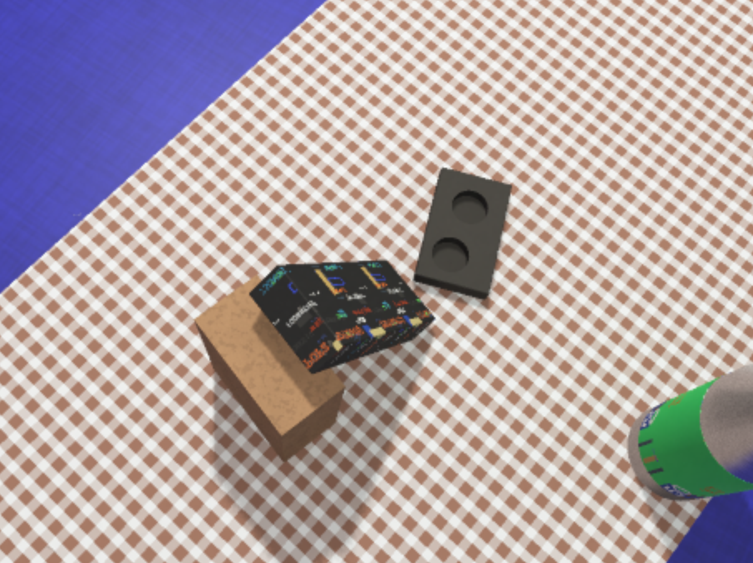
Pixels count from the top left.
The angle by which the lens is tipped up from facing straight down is 20 deg.
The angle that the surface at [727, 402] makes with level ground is 67 deg.
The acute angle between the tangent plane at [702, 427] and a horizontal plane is 90 deg.
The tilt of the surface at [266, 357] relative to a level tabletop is 0 deg.
